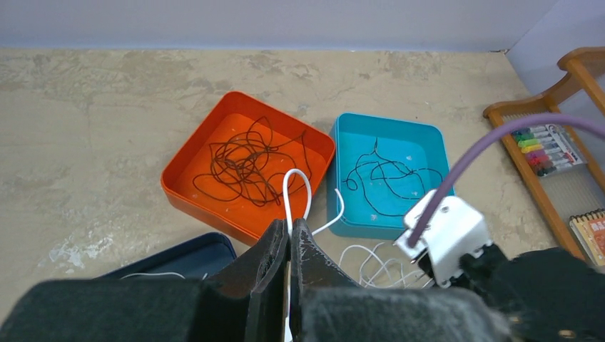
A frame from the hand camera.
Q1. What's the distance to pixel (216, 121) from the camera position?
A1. About 47.2 cm.

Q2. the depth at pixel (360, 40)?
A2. About 63.1 cm.

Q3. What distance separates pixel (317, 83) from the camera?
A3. About 57.5 cm.

